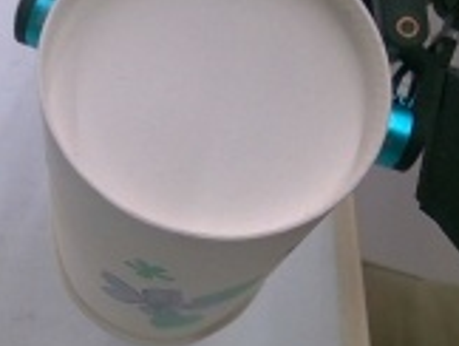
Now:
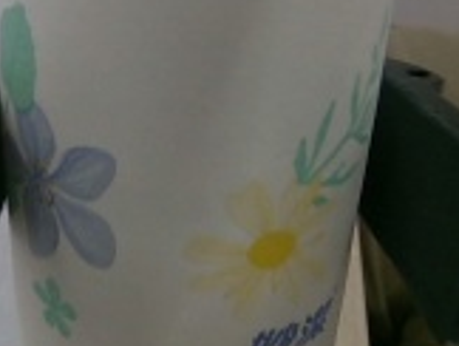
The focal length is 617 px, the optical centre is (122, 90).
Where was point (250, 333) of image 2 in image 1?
out of view
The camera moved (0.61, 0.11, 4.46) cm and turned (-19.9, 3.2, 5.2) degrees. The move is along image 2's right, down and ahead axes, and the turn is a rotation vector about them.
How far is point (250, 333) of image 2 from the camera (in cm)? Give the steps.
In image 1: out of view, so can't triangulate
Depth ≈ 7.5 cm
